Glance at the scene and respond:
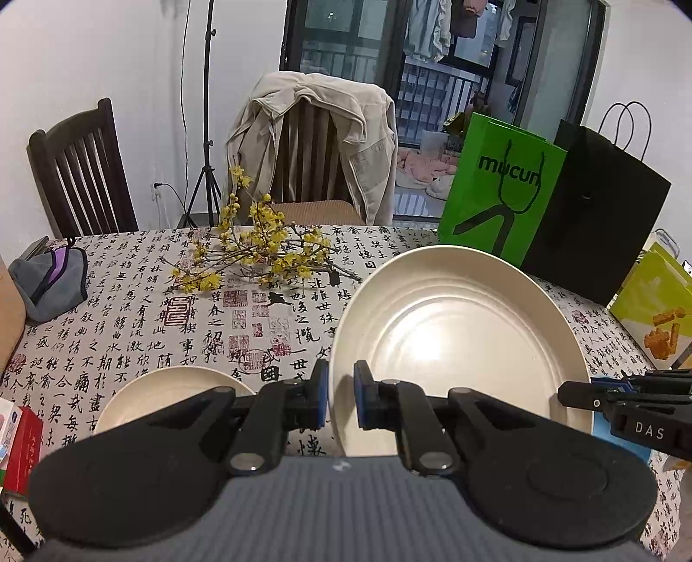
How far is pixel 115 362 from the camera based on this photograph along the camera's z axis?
0.336m

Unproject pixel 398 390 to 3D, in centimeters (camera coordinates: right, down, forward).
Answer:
(1.8, 3.4, 10.3)

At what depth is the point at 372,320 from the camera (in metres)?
0.190

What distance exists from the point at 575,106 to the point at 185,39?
285.1cm

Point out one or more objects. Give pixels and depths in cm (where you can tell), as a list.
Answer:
- black bag [601,216]: 48.3 cm
- large cream plate [458,342]: 20.5 cm
- grey pouch [49,280]
- red box [26,450]
- green paper bag [497,195]: 52.4 cm

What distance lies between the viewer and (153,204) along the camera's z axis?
1372 millimetres

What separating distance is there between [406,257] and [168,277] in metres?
0.421

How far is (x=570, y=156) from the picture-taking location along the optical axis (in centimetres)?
45.5

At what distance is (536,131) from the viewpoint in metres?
2.035

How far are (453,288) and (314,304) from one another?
279 mm

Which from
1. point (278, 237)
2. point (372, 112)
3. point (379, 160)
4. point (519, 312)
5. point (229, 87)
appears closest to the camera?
point (519, 312)

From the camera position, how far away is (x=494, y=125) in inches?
17.77

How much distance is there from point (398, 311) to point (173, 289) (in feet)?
1.278

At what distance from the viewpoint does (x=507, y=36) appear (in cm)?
189.8

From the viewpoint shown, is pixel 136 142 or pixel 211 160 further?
pixel 211 160

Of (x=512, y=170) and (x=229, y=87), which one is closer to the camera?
(x=512, y=170)

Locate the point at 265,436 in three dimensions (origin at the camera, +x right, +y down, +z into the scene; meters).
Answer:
(-0.018, 0.035, 0.068)

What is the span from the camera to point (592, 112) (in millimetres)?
1836
